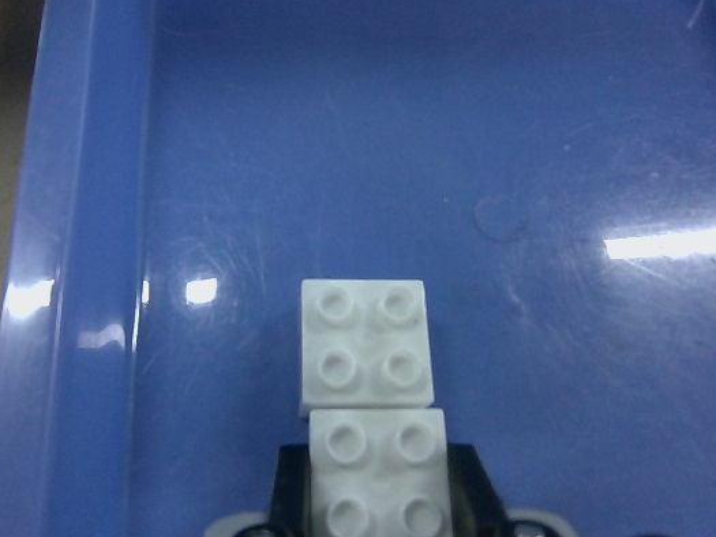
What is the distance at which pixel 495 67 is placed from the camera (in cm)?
22.1

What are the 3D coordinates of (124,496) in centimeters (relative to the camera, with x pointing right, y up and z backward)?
(-5.7, -5.6, -15.4)

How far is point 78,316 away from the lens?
0.493 feet

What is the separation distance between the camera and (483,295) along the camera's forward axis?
0.612 feet

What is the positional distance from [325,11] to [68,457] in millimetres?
166

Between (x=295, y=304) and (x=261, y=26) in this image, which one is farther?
(x=261, y=26)

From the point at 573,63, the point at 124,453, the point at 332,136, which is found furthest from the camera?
the point at 573,63

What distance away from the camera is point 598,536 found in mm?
164

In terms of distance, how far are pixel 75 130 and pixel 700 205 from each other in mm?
191

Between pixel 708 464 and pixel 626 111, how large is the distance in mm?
116

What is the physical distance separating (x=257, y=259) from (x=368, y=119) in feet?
0.20

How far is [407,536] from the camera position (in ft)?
0.44

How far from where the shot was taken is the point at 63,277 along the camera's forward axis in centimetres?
14.8

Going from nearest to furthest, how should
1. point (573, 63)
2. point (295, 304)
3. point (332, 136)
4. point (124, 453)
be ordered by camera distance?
point (124, 453) < point (295, 304) < point (332, 136) < point (573, 63)

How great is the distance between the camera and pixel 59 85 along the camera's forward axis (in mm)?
167

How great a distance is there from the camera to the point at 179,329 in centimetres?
17.2

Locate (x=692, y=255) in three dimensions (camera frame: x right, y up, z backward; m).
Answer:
(0.104, 0.004, -0.200)

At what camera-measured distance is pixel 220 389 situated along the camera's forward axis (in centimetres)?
16.7

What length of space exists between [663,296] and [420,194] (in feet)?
0.26

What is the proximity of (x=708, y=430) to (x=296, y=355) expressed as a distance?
11.5cm

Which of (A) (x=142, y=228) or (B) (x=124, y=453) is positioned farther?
(A) (x=142, y=228)

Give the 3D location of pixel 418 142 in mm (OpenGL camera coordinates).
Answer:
(19, 41, -205)
